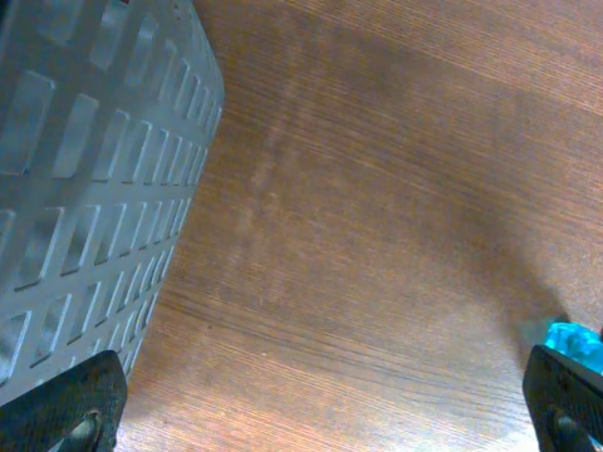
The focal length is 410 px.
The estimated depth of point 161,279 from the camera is 33.3 cm.
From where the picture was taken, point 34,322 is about 14.6 cm away.
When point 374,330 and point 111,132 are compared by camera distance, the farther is point 374,330.
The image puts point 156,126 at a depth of 20.3 cm.
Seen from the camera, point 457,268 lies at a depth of 33.0 cm.
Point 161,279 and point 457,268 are 24.1 cm apart.
